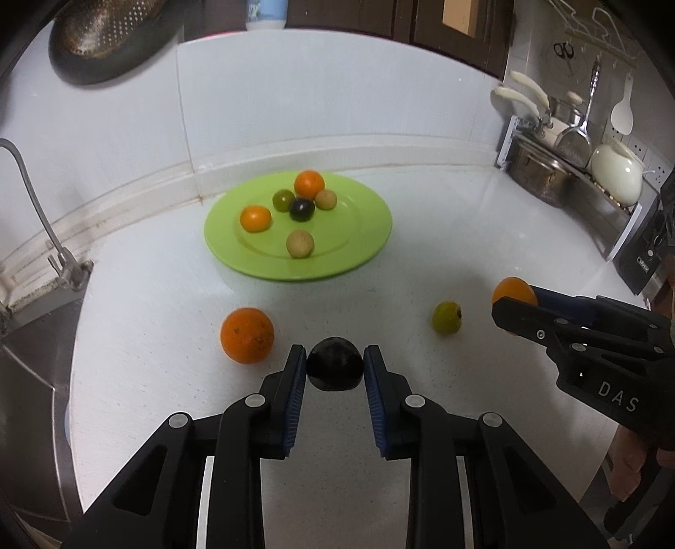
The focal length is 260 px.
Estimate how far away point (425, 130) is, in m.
0.42
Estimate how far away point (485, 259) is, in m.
0.28
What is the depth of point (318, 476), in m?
0.13
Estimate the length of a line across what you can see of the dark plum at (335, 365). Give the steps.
Physical span ≈ 2.6 cm
Opposite edges: (335, 336), (335, 391)
Span in the image = 391 − 336 = 55 px
